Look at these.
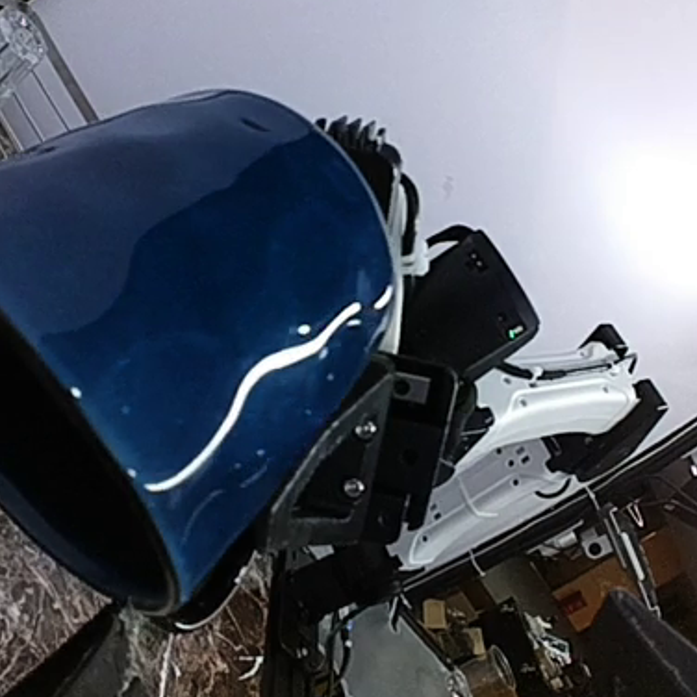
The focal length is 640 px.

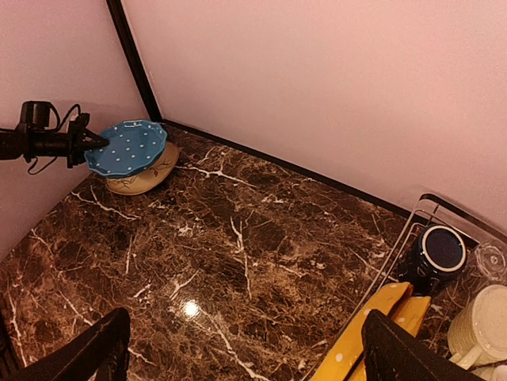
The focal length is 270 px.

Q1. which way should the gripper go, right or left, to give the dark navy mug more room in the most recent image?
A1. Left

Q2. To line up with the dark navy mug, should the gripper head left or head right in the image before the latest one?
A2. Left

